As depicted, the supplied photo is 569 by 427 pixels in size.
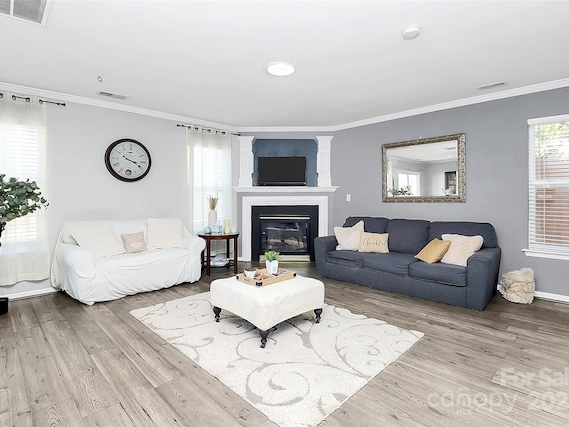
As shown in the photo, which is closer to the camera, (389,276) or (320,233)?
(389,276)

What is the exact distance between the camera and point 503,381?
2020 mm

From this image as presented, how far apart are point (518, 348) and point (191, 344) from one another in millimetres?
2597

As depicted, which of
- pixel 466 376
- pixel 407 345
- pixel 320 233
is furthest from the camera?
pixel 320 233

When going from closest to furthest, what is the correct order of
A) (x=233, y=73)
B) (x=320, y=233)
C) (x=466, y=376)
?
(x=466, y=376)
(x=233, y=73)
(x=320, y=233)

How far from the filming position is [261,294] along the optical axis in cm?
261

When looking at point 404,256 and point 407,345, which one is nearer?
point 407,345

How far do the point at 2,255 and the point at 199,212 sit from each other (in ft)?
8.31

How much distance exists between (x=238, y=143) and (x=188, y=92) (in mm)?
1923

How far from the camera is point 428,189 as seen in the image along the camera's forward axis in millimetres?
4590

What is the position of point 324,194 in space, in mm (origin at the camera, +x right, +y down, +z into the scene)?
(737, -350, 5748)

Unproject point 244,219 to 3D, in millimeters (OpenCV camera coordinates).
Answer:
(-741, 111, 5756)

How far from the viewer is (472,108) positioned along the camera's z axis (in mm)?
4145

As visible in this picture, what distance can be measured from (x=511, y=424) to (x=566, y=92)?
3.67m

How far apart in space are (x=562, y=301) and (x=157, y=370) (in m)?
4.29

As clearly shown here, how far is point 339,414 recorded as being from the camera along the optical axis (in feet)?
5.65

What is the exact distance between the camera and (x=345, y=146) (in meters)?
5.53

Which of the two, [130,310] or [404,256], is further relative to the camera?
[404,256]

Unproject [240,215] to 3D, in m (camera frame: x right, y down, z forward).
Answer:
(-0.82, 0.04, 5.78)

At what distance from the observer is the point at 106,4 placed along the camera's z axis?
213cm

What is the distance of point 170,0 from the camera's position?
207cm

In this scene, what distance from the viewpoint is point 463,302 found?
3.35 metres

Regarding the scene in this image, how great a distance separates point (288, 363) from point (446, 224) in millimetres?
3039
